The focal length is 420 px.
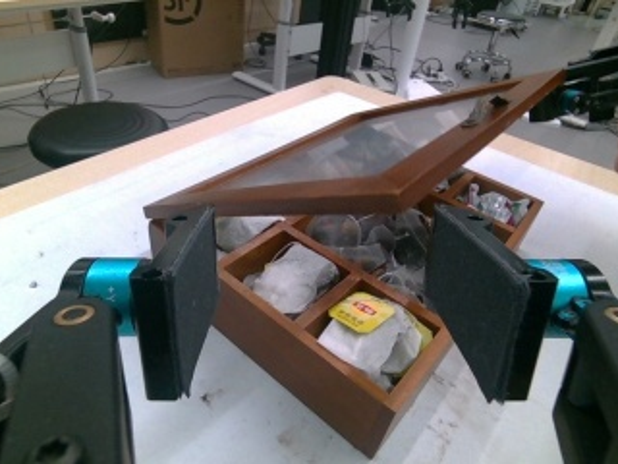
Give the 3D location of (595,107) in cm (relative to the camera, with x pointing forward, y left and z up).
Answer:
(30.1, -19.9, 8.7)

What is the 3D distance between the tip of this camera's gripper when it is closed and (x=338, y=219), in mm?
199

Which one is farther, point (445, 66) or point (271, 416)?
point (445, 66)

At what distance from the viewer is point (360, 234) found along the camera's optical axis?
31.4cm

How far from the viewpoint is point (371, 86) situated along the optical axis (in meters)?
2.149

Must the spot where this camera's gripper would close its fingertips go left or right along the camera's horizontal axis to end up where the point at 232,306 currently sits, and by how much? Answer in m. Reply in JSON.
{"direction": "left", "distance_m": 0.050}

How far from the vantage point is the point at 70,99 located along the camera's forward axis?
2061 millimetres

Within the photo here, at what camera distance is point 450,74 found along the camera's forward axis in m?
3.019

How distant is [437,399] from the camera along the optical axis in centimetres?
26.1

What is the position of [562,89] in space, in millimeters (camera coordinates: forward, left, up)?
(308, -181, 102)

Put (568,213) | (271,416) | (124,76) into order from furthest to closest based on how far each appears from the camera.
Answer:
(124,76), (568,213), (271,416)

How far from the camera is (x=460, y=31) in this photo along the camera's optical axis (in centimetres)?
409.2

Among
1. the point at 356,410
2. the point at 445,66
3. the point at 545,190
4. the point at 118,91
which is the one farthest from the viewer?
the point at 445,66

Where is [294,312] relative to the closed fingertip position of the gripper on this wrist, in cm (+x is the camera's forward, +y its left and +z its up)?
(12.2, 1.2, -4.3)

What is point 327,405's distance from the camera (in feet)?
0.751

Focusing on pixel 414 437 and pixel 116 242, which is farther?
pixel 116 242

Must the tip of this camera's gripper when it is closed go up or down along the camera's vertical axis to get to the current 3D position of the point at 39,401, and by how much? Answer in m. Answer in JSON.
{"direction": "down", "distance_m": 0.019}

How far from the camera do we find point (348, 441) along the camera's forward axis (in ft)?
0.758

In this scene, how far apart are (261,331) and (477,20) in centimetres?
430.5

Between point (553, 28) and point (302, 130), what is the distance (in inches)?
209.68

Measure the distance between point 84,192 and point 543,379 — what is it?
400 millimetres

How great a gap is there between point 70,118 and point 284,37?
152.4 centimetres

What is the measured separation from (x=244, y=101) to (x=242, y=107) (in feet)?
6.033

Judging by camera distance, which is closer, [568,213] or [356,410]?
[356,410]

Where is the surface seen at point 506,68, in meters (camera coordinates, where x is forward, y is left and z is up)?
(3.189, -1.469, 1.217)

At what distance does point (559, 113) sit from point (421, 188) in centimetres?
19.4

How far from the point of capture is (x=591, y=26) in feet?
14.728
